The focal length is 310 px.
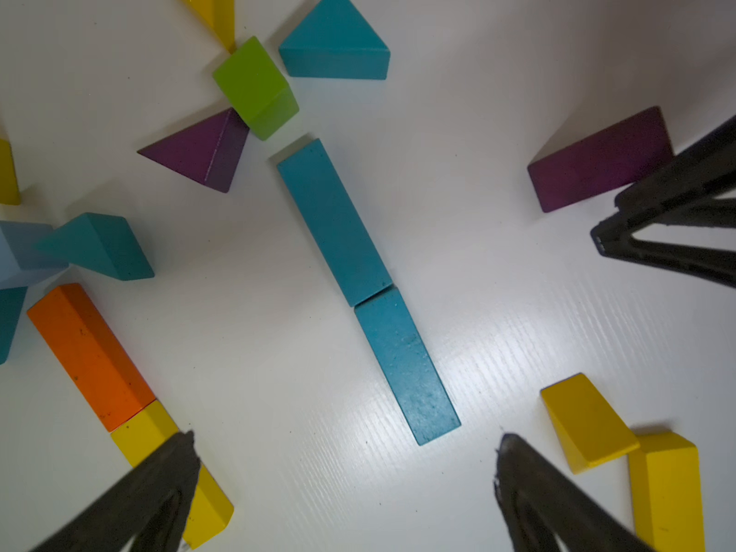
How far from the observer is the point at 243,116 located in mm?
156

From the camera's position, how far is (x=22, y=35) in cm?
17.6

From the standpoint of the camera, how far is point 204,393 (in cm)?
20.0

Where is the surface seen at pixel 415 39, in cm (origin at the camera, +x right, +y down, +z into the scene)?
(2.7, -13.0, 18.3)

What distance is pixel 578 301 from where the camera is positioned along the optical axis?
0.20m

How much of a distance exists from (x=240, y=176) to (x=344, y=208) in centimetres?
7.0

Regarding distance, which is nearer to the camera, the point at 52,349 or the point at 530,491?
the point at 530,491

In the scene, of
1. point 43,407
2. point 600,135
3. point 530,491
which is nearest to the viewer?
point 530,491

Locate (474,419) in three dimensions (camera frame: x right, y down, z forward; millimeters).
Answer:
(68, 87, 206)

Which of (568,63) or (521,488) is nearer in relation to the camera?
(521,488)

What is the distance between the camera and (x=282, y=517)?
210 millimetres

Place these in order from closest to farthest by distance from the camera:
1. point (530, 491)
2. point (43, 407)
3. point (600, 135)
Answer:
point (530, 491)
point (600, 135)
point (43, 407)

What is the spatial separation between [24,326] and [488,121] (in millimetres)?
326

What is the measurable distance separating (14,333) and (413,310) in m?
0.27

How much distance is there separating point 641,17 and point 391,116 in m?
0.15

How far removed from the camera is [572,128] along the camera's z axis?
19.1cm

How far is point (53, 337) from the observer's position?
17.9 cm

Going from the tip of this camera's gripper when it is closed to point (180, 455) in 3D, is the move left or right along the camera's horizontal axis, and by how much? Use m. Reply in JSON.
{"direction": "left", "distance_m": 0.046}

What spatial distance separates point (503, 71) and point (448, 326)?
0.479 ft

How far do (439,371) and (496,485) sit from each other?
3.26 inches

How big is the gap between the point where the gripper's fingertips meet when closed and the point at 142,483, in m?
0.05

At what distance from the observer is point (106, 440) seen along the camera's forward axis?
201 mm

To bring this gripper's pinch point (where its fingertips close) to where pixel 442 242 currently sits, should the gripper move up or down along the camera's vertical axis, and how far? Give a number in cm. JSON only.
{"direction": "up", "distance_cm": 7.0}

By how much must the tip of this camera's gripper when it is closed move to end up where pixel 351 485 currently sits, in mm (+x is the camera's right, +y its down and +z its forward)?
(-5, 82, 113)

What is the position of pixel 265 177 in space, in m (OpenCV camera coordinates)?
(-0.065, -0.057, 0.188)

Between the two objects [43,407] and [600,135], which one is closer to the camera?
[600,135]

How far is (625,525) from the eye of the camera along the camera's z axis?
0.707ft
